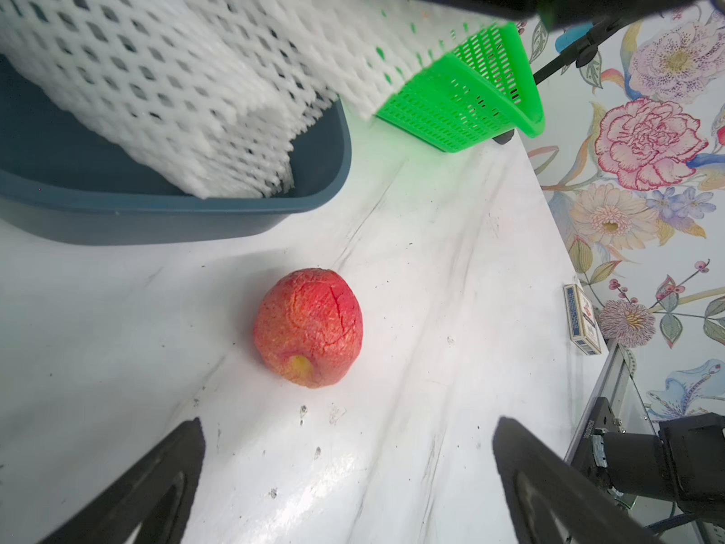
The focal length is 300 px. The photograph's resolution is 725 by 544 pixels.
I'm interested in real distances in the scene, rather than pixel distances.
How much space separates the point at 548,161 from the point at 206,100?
73.1 cm

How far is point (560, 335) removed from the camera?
1.503 ft

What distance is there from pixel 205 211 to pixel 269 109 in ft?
0.147

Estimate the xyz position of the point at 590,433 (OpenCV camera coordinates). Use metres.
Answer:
(0.292, 0.194, 0.409)

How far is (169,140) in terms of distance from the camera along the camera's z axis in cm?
9.7

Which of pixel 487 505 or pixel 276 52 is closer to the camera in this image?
pixel 276 52

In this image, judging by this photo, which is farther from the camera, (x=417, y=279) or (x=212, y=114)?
(x=417, y=279)

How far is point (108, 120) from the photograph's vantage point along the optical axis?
0.307 feet

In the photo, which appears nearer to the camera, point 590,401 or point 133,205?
point 133,205

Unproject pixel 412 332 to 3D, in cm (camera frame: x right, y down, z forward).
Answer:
(4.0, 4.6, 25.5)

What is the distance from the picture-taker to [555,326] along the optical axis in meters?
0.456

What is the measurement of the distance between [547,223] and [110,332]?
2.087 feet

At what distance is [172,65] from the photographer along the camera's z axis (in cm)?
9.1

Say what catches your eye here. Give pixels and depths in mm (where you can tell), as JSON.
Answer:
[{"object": "green basket", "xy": [475, 94], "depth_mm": 255}, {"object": "blue-grey bin", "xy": [156, 218]}, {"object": "tabletop", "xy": [389, 470], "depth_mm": 205}, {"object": "apple", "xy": [307, 327], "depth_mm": 130}]

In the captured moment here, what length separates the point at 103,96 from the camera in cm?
9.0

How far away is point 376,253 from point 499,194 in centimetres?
29.6

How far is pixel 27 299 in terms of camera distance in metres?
0.115

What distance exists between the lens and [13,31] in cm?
8.2
